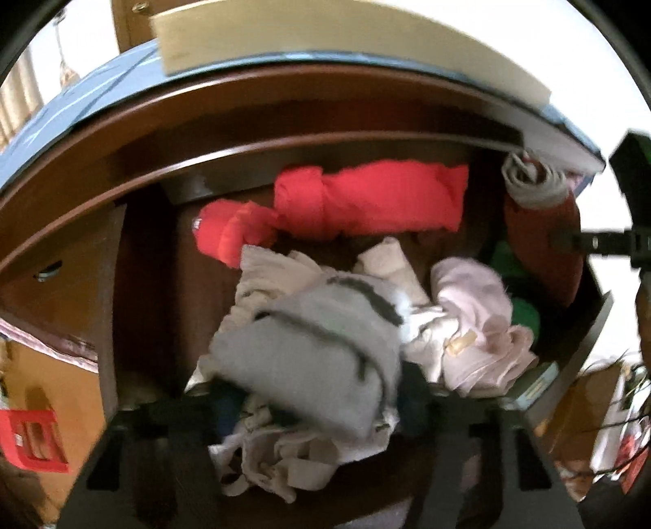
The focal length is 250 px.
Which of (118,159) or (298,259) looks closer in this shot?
(118,159)

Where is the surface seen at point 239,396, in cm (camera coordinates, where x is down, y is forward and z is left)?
(5.2, 9.7, 3.5)

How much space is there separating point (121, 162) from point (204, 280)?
11.5cm

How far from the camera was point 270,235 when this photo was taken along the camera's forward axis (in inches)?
7.26

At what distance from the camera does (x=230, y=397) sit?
0.09 m

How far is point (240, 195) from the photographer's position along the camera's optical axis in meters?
0.22

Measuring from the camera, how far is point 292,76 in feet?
0.26

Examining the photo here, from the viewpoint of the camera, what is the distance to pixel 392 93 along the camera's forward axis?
0.320 ft

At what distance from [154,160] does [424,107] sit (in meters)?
0.15

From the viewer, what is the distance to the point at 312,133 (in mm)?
119

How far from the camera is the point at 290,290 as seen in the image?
0.438 feet

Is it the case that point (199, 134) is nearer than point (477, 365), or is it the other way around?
point (199, 134)

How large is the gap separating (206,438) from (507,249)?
280mm

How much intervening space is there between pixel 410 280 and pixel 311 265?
0.07 meters

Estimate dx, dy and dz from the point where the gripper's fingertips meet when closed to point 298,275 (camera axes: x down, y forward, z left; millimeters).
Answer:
(-36, 8, 11)

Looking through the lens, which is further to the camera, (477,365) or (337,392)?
(477,365)

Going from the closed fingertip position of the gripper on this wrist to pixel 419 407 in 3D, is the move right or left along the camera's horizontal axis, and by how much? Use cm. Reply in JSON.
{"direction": "right", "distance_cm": 3.4}

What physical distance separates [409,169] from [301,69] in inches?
4.36

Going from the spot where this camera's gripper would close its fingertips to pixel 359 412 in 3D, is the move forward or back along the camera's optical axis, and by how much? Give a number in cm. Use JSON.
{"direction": "back", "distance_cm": 4.3}

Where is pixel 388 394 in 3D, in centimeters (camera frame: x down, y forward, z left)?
(4.7, 9.2, -2.9)

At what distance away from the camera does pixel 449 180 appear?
15.9 centimetres

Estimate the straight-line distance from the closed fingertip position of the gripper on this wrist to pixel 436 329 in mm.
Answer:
72

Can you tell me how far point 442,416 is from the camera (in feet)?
0.20

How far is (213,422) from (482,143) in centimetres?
24.8

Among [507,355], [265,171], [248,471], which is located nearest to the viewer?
[248,471]

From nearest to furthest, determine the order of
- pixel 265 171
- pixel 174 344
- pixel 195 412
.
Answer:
pixel 195 412 → pixel 174 344 → pixel 265 171

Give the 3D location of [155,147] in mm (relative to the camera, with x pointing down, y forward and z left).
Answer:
(-63, 90, 78)
